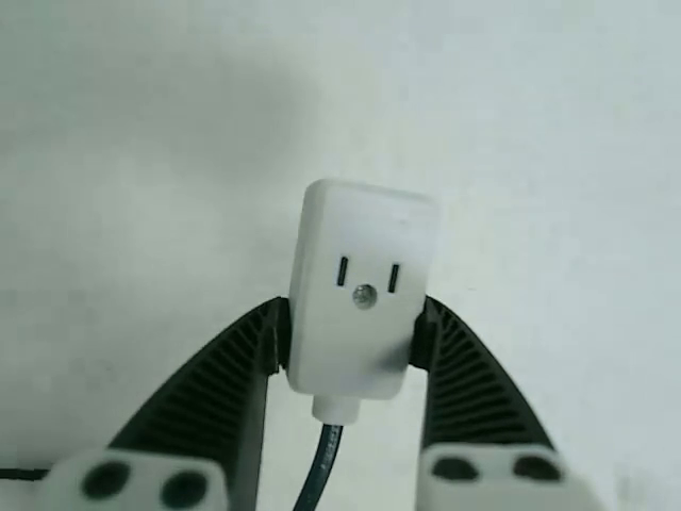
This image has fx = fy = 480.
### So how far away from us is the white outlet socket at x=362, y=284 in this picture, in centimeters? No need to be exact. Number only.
12

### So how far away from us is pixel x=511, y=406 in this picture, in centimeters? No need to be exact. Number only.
9

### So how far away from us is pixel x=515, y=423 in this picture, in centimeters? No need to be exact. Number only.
9

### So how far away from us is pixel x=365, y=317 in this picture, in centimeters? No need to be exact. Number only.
12

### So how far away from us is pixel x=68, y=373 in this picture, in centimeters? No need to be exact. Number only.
22

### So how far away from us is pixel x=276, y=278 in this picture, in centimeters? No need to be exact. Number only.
20

